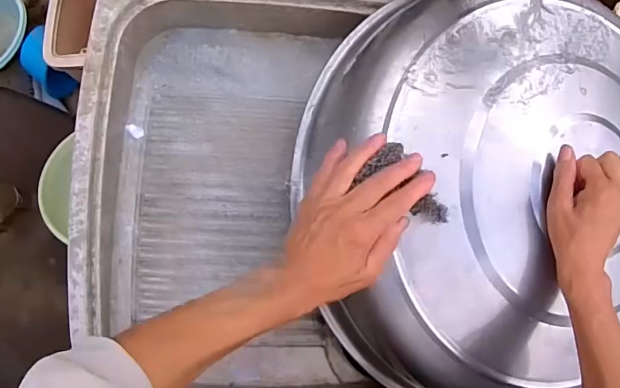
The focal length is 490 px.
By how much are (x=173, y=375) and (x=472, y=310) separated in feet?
0.888

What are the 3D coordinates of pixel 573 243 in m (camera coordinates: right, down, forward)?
(0.224, 0.043, 0.376)

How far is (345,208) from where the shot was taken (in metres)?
0.404

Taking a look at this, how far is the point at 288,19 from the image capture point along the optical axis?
1.982 feet

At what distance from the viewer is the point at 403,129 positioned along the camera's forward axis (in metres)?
0.438

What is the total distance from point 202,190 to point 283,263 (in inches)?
8.34

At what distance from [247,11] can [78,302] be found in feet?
1.324

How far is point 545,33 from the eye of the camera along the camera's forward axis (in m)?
0.453

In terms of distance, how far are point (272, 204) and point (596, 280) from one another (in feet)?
1.240

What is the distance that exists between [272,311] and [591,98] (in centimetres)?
38.0

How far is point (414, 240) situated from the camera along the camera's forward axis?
1.391 ft

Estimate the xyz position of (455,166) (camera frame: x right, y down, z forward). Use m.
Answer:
(0.131, -0.025, 0.431)

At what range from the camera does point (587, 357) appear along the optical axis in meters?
0.338

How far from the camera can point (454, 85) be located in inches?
17.23

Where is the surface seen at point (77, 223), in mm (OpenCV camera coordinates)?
(-259, 32, 499)

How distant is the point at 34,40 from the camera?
1136 millimetres

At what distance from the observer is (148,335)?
13.43 inches
